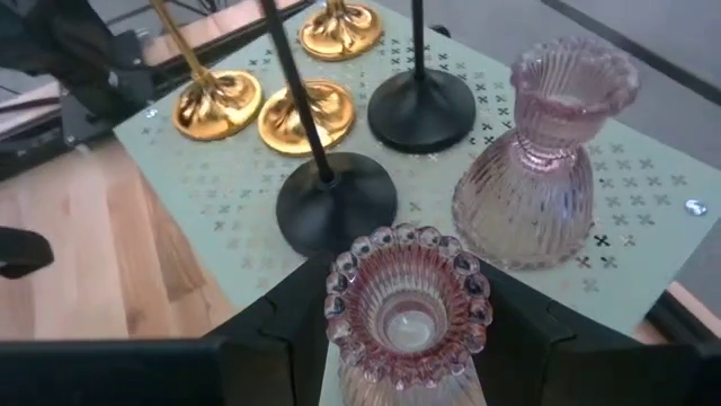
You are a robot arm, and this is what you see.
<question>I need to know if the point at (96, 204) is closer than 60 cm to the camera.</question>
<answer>Yes.</answer>
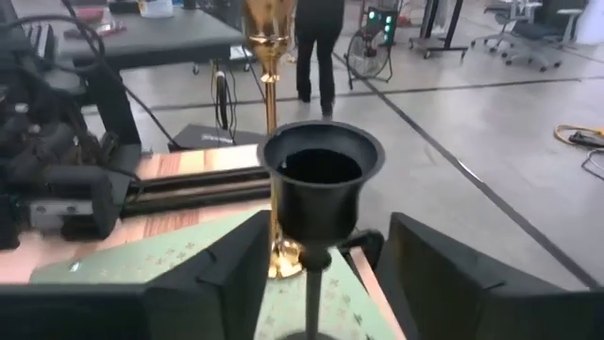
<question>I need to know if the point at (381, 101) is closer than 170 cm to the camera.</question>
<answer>No.</answer>
